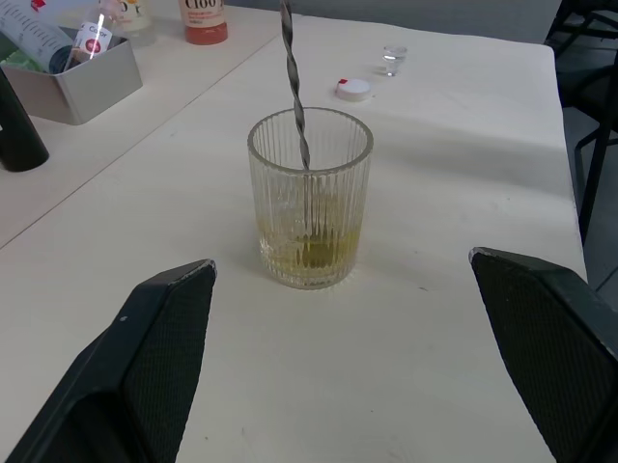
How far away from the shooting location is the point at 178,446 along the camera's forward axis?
7.4 centimetres

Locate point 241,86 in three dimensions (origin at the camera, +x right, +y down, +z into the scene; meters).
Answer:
(-0.082, -0.177, 0.464)

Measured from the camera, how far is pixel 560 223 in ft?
0.953

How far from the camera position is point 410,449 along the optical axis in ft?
0.579

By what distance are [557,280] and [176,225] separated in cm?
26.3

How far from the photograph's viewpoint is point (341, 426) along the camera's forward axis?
18.4cm

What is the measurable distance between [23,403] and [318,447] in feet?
0.493

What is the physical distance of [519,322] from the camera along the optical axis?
8.0 centimetres

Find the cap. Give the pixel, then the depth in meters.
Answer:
(353,88), 0.442 meters

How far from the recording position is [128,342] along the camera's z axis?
2.43 inches

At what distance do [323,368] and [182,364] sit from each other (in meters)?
0.142

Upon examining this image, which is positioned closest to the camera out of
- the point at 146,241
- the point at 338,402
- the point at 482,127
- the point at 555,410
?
the point at 555,410

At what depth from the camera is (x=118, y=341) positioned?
62 millimetres

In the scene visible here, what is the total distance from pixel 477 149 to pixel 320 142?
0.644ft

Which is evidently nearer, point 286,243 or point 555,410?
point 555,410

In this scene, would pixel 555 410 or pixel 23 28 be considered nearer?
pixel 555 410

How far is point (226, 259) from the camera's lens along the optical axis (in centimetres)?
26.5

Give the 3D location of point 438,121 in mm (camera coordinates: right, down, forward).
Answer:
(136, -117, 399)
